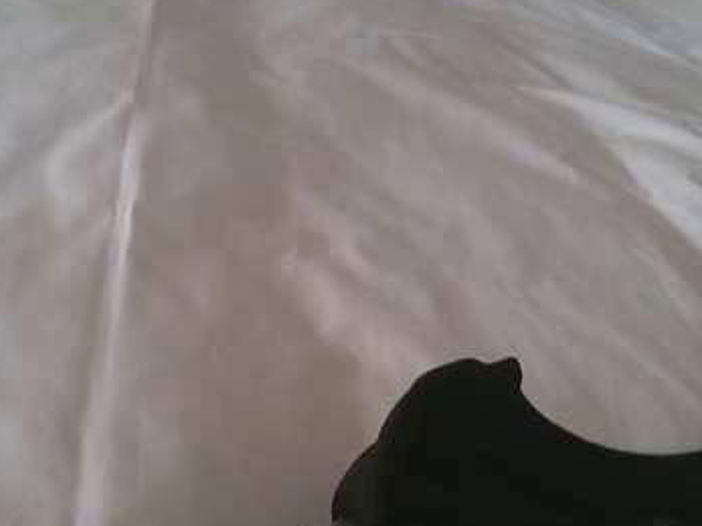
Going by depth from the camera, is pixel 478,274 the nearer one relative to the white duvet at 73,268? (yes/no)
Answer: no
Can you measure the white duvet at 73,268 to pixel 478,274?
Answer: 8.5 in
I'd like the distance from the camera to pixel 132,122.
Answer: 19.1 in
From where this photo was taken, how far away is pixel 247,338?
Answer: 13.8 in
Compute the depth of pixel 496,154 in camera coordinates.
Answer: 23.5 in
Range to pixel 286,247?
Answer: 16.8 in
